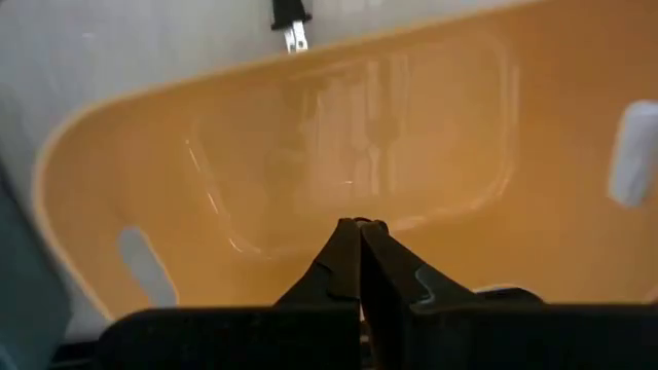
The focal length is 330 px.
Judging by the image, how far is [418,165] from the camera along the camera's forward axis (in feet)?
0.863

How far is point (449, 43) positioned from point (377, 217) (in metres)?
0.140

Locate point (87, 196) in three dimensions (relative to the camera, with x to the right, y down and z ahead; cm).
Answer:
(-10.2, 0.5, 14.1)

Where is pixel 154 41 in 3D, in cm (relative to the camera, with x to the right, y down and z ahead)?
(-10.8, -9.0, 20.6)

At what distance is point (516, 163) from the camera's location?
0.263 meters

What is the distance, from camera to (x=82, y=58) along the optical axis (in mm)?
205

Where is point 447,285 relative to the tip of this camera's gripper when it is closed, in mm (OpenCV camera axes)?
(13, 1, -44)

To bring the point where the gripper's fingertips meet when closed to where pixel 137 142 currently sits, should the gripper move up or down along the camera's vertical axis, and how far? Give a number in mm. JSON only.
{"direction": "up", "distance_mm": 42}

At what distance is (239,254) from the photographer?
0.906 ft

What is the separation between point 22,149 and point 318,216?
210mm

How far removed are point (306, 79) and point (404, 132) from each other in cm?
8.1

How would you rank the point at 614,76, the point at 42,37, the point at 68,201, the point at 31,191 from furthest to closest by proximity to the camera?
the point at 31,191, the point at 42,37, the point at 614,76, the point at 68,201

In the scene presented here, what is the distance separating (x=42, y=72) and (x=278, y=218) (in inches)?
7.05

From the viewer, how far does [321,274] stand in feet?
0.228

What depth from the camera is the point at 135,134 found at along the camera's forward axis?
176 millimetres

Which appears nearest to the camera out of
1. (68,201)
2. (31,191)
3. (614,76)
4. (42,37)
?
(68,201)

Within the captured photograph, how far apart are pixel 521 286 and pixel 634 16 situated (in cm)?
16.6

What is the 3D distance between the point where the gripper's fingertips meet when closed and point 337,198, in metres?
0.158

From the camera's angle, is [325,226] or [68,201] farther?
[325,226]

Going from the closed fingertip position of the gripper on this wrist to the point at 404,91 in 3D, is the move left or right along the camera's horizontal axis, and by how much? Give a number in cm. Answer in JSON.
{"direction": "right", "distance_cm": 4.3}

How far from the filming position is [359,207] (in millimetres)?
273

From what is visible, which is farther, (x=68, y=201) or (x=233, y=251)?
(x=233, y=251)

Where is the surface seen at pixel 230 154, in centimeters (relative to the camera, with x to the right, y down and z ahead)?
(-7.0, -2.3, 24.2)

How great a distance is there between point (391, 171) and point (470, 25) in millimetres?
113

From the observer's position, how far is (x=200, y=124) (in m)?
0.230

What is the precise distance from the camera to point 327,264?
7.4cm

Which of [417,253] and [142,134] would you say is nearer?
[142,134]
